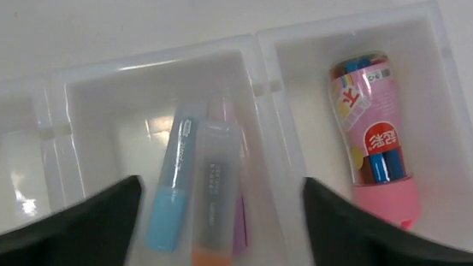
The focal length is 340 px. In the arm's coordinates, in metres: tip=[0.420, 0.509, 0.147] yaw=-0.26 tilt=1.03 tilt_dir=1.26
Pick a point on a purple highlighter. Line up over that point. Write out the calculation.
Purple highlighter: pixel (241, 233)
Spot straight below the gripper: (215, 187)
Offset right in the picture ≈ 0.020 m
Offset up in the picture ≈ -0.033 m
Picture right, in the arm's axes = (cos(yaw), sin(yaw)) = (cos(-0.26), sin(-0.26)) = (0.966, -0.257)
Picture up, in the arm's axes = (-sin(yaw), cos(yaw)) = (0.257, 0.966)
Move = offset right × picture right + offset up × picture up = 0.020 × (0.966, -0.257) + (-0.033) × (0.257, 0.966) = (0.011, -0.037) m
Target = tip + move = (0.420, 0.509) + (0.011, -0.037) = (0.431, 0.472) m
Distance to move = √(0.011² + (-0.037)²) = 0.039 m
Lined up to begin with (within 0.02 m)? 0.039 ≥ 0.02, so no
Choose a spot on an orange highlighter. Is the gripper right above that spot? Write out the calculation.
Orange highlighter: pixel (209, 224)
Spot straight below the gripper: (215, 187)
Offset right in the picture ≈ -0.003 m
Offset up in the picture ≈ -0.025 m
Picture right, in the arm's axes = (cos(yaw), sin(yaw)) = (cos(-0.26), sin(-0.26)) = (0.966, -0.257)
Picture up, in the arm's axes = (-sin(yaw), cos(yaw)) = (0.257, 0.966)
Move = offset right × picture right + offset up × picture up = -0.003 × (0.966, -0.257) + (-0.025) × (0.257, 0.966) = (-0.009, -0.023) m
Target = tip + move = (0.420, 0.509) + (-0.009, -0.023) = (0.411, 0.486) m
Distance to move = √((-0.009)² + (-0.023)²) = 0.025 m
Lined up (within 0.02 m)? 0.025 ≥ 0.02, so no
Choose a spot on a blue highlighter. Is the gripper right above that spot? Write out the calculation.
Blue highlighter: pixel (173, 196)
Spot straight below the gripper: (215, 187)
Offset right in the picture ≈ -0.029 m
Offset up in the picture ≈ -0.007 m
Picture right, in the arm's axes = (cos(yaw), sin(yaw)) = (cos(-0.26), sin(-0.26)) = (0.966, -0.257)
Picture up, in the arm's axes = (-sin(yaw), cos(yaw)) = (0.257, 0.966)
Move = offset right × picture right + offset up × picture up = -0.029 × (0.966, -0.257) + (-0.007) × (0.257, 0.966) = (-0.030, 0.001) m
Target = tip + move = (0.420, 0.509) + (-0.030, 0.001) = (0.390, 0.510) m
Distance to move = √((-0.030)² + 0.001²) = 0.030 m
Lined up (within 0.02 m)? 0.030 ≥ 0.02, so no
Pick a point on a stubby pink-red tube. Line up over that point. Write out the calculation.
Stubby pink-red tube: pixel (375, 144)
Spot straight below the gripper: (215, 187)
Offset right in the picture ≈ 0.111 m
Offset up in the picture ≈ 0.031 m
Picture right, in the arm's axes = (cos(yaw), sin(yaw)) = (cos(-0.26), sin(-0.26)) = (0.966, -0.257)
Picture up, in the arm's axes = (-sin(yaw), cos(yaw)) = (0.257, 0.966)
Move = offset right × picture right + offset up × picture up = 0.111 × (0.966, -0.257) + 0.031 × (0.257, 0.966) = (0.115, 0.001) m
Target = tip + move = (0.420, 0.509) + (0.115, 0.001) = (0.535, 0.510) m
Distance to move = √(0.115² + 0.001²) = 0.115 m
Lined up to begin with (within 0.02 m)? 0.115 ≥ 0.02, so no
